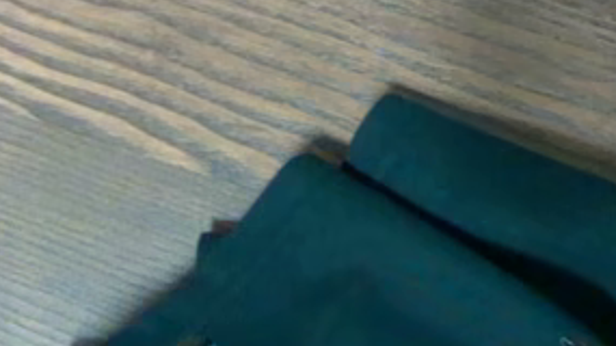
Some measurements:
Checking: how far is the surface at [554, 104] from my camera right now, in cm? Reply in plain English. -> In camera coordinates, the surface at [554, 104] has a depth of 26.8 centimetres.
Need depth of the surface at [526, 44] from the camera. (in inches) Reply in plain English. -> The surface at [526, 44] appears at a camera distance of 10.7 inches.
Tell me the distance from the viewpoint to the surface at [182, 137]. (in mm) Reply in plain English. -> In camera coordinates, the surface at [182, 137] has a depth of 293 millimetres.
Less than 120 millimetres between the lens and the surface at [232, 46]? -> no
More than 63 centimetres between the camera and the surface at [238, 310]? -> no
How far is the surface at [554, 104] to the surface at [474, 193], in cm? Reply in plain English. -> As the crow flies, the surface at [554, 104] to the surface at [474, 193] is 4.8 centimetres.
